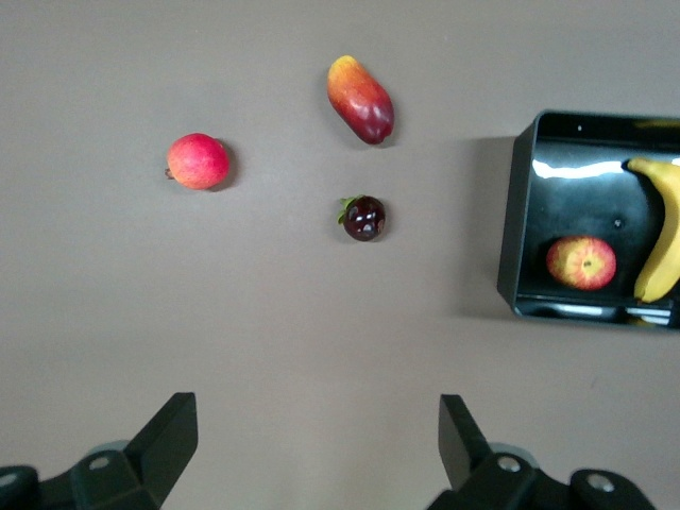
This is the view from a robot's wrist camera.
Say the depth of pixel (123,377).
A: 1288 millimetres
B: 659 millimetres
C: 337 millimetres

B: 659 millimetres

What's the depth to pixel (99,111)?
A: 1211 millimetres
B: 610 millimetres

B: 610 millimetres

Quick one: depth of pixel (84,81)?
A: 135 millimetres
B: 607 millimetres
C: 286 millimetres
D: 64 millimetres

B: 607 millimetres

